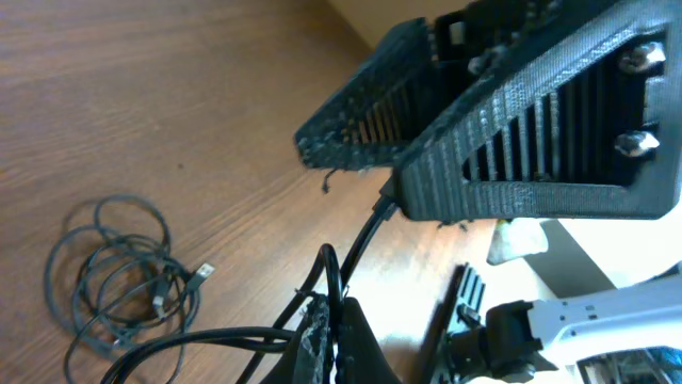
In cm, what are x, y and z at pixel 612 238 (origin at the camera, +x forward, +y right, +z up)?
(236.1, 186.5, -31.5)

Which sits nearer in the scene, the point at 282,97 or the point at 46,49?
the point at 46,49

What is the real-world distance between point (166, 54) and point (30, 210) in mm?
287

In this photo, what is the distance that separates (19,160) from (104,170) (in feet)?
0.23

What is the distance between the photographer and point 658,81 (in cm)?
8.0

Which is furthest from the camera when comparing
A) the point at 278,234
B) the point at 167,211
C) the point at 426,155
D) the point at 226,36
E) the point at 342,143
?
the point at 226,36

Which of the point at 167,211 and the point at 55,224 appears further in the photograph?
the point at 167,211

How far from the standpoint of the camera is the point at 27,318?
0.924 feet

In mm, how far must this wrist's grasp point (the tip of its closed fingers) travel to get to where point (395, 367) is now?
439

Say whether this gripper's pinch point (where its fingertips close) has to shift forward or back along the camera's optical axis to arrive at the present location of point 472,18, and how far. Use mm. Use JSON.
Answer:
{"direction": "forward", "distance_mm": 32}

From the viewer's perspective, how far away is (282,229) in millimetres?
474

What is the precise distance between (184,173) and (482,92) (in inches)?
16.45

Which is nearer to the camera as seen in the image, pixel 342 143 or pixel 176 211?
pixel 342 143

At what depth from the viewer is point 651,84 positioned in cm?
8.0

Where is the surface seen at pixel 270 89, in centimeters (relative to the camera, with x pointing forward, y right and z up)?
(59.8, -12.4, 17.9)

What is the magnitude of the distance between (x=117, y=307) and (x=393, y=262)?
390mm

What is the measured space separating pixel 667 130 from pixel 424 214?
6.4 cm

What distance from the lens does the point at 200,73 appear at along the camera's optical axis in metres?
0.52

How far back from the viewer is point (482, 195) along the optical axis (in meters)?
0.08

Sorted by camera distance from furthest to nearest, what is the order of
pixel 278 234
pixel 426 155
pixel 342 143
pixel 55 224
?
pixel 278 234 → pixel 55 224 → pixel 342 143 → pixel 426 155

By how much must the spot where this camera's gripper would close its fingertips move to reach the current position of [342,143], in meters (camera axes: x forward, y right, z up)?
(0.037, 0.001, 0.052)

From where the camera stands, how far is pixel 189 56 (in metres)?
0.53

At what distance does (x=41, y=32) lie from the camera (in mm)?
405

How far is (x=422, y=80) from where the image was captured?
144 mm

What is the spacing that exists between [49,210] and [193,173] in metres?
0.15

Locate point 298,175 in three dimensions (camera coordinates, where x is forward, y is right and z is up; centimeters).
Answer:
(54.0, -6.7, 2.7)

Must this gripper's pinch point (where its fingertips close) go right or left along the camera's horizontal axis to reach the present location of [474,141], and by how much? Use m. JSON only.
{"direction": "right", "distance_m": 0.030}
